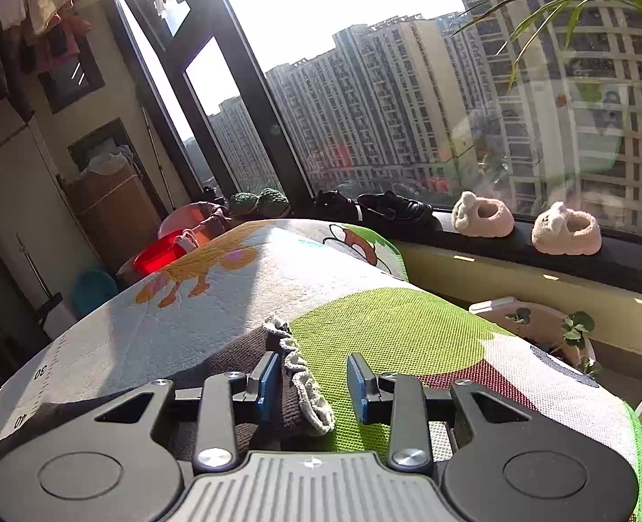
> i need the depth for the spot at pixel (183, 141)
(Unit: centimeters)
212.0
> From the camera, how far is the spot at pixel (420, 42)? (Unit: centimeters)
71.3
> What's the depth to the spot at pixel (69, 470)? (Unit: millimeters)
39
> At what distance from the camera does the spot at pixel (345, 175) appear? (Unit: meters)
1.156
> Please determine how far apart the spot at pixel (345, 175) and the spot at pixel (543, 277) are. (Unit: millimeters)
760
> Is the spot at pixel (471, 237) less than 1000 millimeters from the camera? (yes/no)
yes
